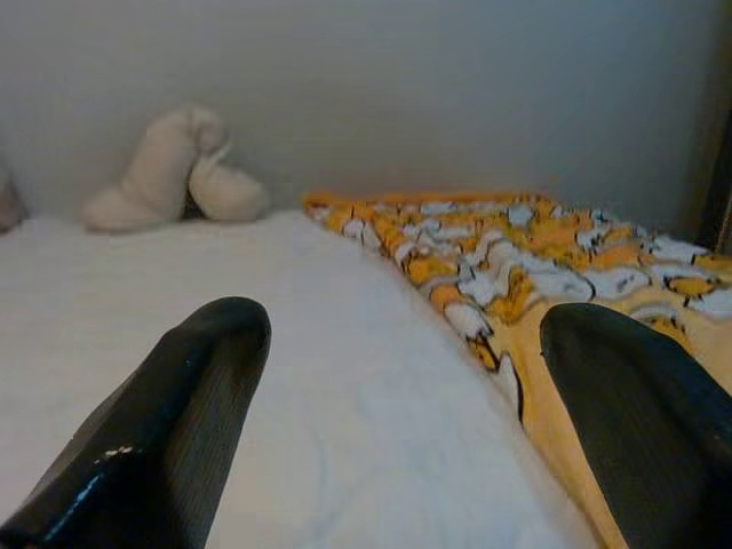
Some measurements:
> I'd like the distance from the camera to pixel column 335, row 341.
63.4 cm.
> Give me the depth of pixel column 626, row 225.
105.4 cm.
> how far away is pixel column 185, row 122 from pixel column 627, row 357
131.7 cm.
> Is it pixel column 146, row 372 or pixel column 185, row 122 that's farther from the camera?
Pixel column 185, row 122.
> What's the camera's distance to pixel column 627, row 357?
7.5 cm.
